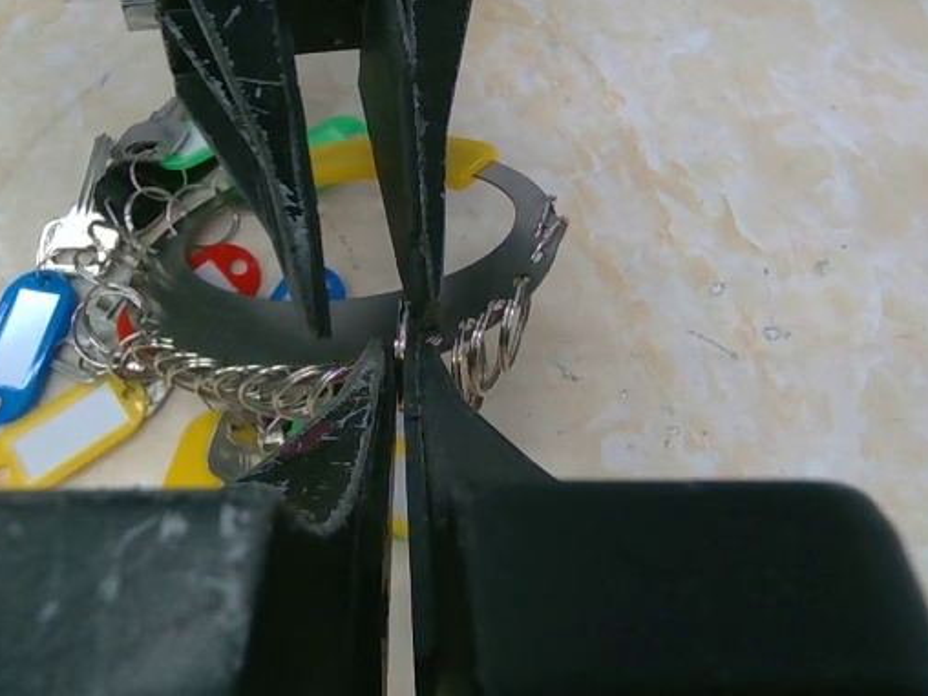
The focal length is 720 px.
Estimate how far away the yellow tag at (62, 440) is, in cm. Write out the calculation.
Physical span ≈ 2.2 cm
Edge pixels: (41, 405), (79, 468)
Apparent span = √((79 - 41)² + (468 - 405)²) = 74 px
Depth = focal length × physical span / apparent span = 720 × 2.2 / 74 = 21.4 cm
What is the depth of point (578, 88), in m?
0.290
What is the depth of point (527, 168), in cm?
26.9
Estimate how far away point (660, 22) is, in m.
0.315
